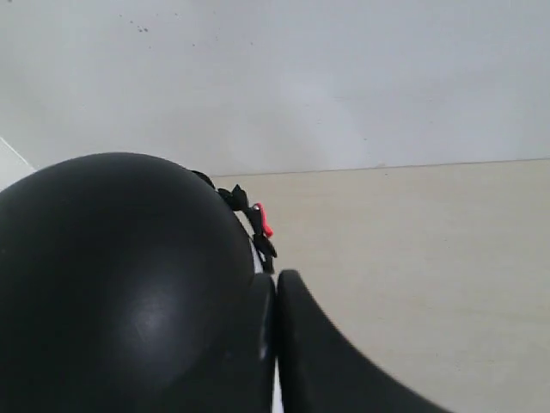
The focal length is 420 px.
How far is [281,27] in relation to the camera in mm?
553

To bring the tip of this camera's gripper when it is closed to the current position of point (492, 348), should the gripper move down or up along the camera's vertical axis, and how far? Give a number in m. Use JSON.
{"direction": "down", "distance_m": 0.149}

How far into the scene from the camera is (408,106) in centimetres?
61.2

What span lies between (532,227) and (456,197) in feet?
0.361

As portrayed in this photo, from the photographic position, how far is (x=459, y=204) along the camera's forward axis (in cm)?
64.1

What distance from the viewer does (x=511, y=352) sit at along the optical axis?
1.570 ft

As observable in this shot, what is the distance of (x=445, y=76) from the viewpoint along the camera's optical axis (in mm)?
562

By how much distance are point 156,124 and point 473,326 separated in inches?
22.97

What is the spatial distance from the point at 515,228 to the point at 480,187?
0.089 m

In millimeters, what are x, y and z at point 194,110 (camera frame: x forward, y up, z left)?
(712, 130, 133)

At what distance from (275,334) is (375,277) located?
0.533 metres

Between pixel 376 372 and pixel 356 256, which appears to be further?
pixel 356 256

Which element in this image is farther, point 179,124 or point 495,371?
point 179,124

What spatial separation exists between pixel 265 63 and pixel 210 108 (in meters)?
0.142

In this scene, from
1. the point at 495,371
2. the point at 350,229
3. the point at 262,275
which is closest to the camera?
the point at 262,275

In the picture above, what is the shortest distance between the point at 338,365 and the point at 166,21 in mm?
597

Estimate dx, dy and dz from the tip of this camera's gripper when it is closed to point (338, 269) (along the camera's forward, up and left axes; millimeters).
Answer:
(516, -89, -95)

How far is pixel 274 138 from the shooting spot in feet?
2.377

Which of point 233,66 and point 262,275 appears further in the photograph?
point 233,66

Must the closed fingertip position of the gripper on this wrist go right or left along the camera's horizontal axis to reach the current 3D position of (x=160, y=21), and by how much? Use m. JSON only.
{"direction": "left", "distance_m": 0.158}

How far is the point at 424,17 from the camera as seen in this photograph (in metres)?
0.506

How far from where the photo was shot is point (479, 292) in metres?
0.538

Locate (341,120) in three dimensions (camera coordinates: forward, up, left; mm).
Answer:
(662, 105, -106)

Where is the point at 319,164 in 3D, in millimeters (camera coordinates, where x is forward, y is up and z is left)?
(757, 41, -81)

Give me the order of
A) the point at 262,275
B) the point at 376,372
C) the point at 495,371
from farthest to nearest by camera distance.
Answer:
the point at 495,371
the point at 262,275
the point at 376,372

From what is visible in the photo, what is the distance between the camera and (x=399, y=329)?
54.1cm

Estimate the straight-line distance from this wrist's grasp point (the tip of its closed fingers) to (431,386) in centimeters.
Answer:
44.6
